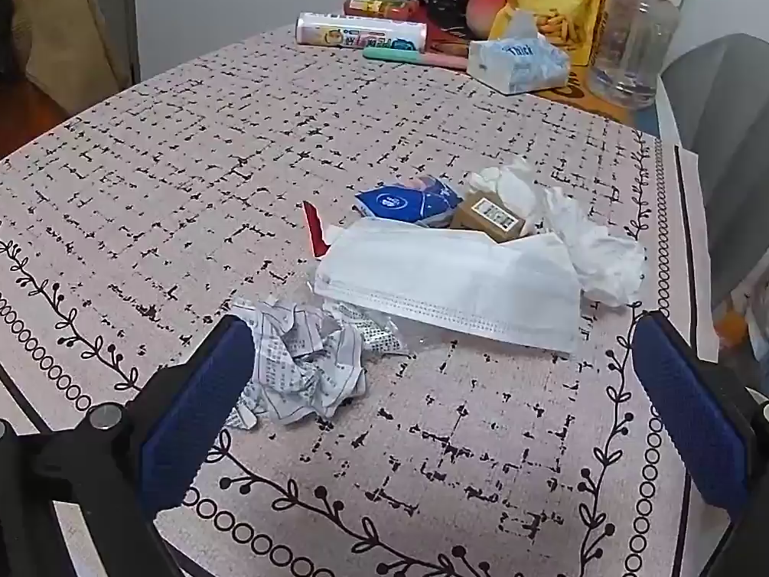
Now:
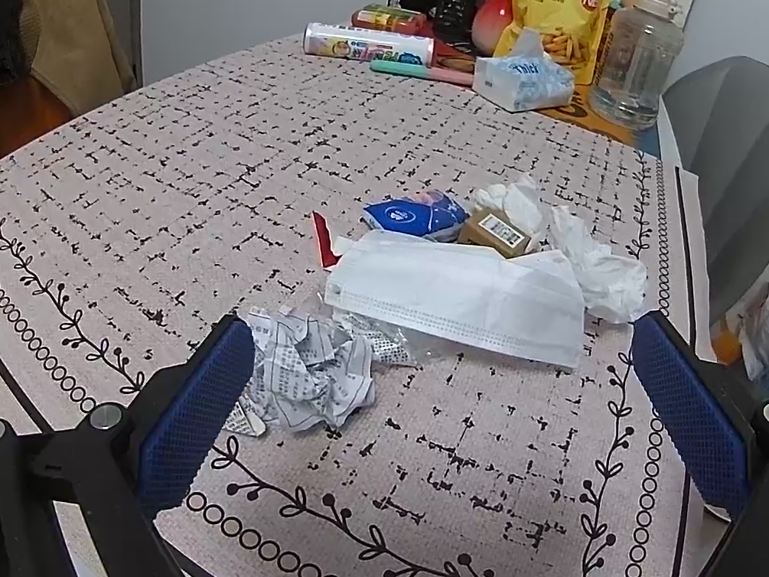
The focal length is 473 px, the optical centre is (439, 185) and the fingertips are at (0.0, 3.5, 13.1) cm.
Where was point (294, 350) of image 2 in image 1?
[280, 342]
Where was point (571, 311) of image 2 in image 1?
[566, 295]
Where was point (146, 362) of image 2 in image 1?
[139, 358]
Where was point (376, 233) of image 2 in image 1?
[368, 221]
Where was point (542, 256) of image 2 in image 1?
[536, 240]
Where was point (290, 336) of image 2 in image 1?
[276, 327]
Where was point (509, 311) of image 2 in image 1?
[503, 297]
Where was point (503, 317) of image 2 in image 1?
[497, 303]
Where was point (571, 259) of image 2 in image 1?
[566, 241]
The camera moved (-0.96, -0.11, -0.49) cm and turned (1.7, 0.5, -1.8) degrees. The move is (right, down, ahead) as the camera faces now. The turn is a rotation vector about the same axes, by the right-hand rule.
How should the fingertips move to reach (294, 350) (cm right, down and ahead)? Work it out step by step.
In image 1: (280, 342)
Lens distortion: too large to triangulate
Depth: about 19.8 cm
Right of the camera: about -6.6 cm
Down from the camera: about 7.5 cm
Offset = (right, down, depth) - fingertips = (-6.6, 7.5, 19.8) - (0.0, 3.5, 13.1) = (-6.6, 4.0, 6.7) cm
Between the fingers? no
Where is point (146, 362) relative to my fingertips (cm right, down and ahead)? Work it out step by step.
In image 1: (139, 358)
Lens distortion: too large to triangulate
Depth: about 22.5 cm
Right of the camera: about -17.3 cm
Down from the camera: about 10.4 cm
Offset = (right, down, depth) - fingertips = (-17.3, 10.4, 22.5) - (0.0, 3.5, 13.1) = (-17.3, 6.9, 9.4) cm
Between the fingers? no
